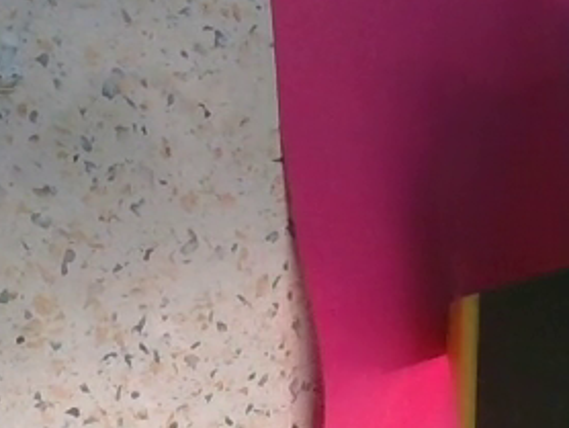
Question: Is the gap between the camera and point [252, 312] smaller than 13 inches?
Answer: yes

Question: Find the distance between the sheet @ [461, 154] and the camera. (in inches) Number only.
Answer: 8.5

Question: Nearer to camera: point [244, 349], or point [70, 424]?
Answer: point [70, 424]

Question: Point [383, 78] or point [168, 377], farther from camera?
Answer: point [383, 78]

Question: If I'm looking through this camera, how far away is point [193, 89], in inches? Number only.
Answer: 6.5

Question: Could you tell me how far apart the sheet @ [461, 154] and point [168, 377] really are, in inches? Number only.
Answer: 4.0

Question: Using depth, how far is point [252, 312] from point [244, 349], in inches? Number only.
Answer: 0.3

